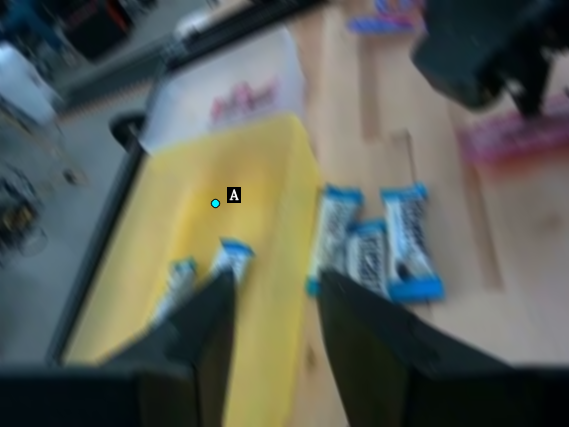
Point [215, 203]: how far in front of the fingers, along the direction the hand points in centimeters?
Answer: I'd say 30.8 cm.
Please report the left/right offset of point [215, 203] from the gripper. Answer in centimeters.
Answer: 4.2 cm left.
